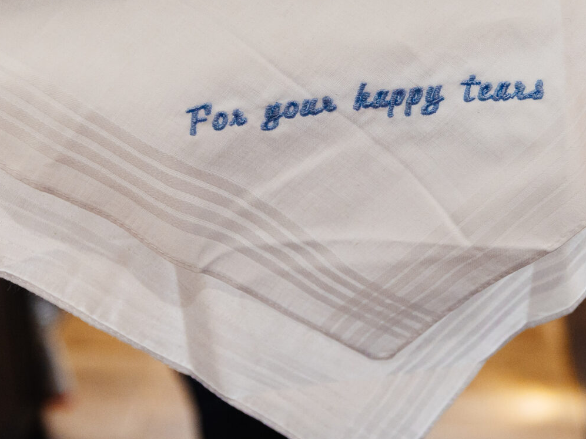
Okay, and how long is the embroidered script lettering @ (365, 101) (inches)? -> 3.9 in
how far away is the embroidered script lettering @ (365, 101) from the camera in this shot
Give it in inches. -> 12.4 in
